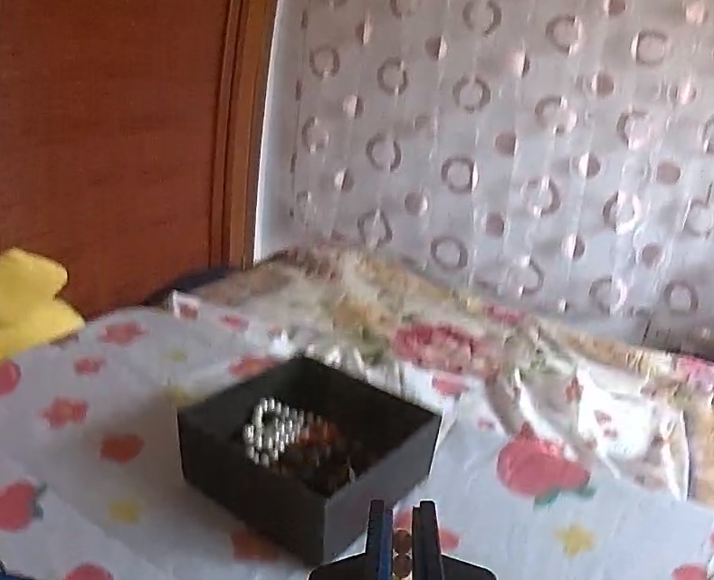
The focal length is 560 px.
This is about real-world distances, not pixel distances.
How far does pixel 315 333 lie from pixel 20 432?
2.743 ft

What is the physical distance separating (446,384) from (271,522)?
0.784m

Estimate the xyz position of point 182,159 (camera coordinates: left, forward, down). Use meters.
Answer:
(0.425, 1.298, -0.327)

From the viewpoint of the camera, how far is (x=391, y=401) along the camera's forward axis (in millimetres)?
385

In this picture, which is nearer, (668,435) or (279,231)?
(668,435)

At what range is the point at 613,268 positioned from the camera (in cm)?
194.9

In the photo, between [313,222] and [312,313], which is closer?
[312,313]

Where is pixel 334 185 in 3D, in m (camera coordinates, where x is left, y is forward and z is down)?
(0.099, 2.350, -0.444)

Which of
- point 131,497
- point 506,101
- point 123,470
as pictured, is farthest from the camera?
point 506,101

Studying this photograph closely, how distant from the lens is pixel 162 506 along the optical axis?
0.331 meters

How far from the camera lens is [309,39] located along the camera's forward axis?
221.1 cm

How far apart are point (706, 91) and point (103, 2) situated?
1.845 meters

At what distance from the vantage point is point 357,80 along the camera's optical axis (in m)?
2.183

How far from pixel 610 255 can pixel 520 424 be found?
4.175ft

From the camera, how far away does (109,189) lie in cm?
110.8

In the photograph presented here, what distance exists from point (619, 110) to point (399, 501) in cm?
187.1

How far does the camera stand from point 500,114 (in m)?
1.980

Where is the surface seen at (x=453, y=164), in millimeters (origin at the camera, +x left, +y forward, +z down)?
(-365, 2110, -494)

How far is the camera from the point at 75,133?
3.215ft

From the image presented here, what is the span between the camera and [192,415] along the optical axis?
0.346 metres

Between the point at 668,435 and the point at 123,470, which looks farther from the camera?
the point at 668,435

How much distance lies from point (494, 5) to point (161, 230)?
145.8 centimetres

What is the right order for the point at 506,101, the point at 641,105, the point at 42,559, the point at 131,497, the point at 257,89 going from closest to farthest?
1. the point at 42,559
2. the point at 131,497
3. the point at 641,105
4. the point at 506,101
5. the point at 257,89
